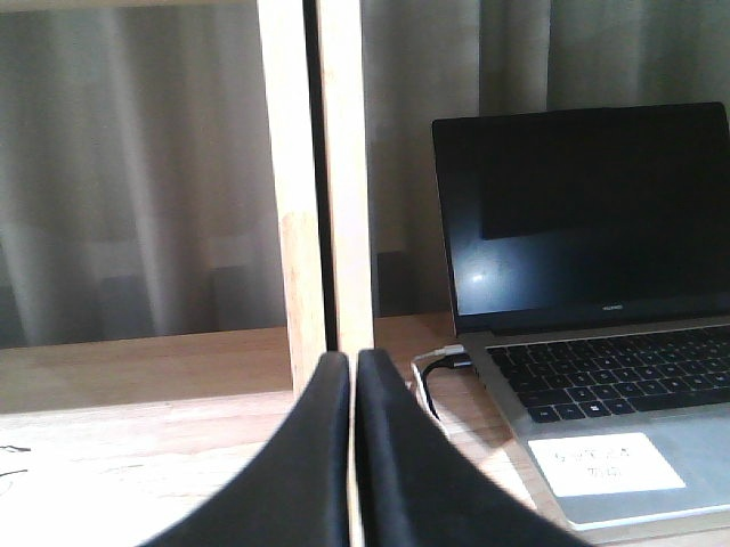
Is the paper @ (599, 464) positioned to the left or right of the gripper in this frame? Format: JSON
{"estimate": "right"}
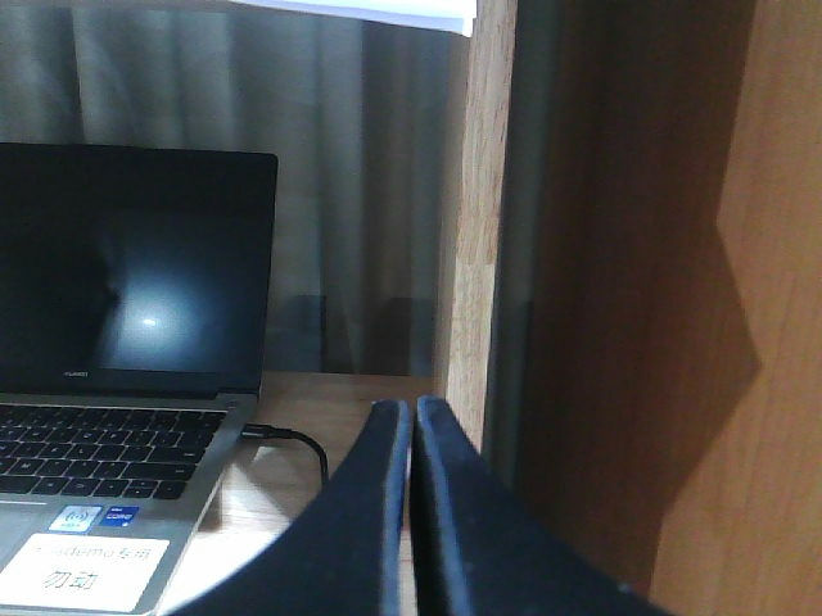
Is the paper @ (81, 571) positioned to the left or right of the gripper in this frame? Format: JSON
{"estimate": "left"}
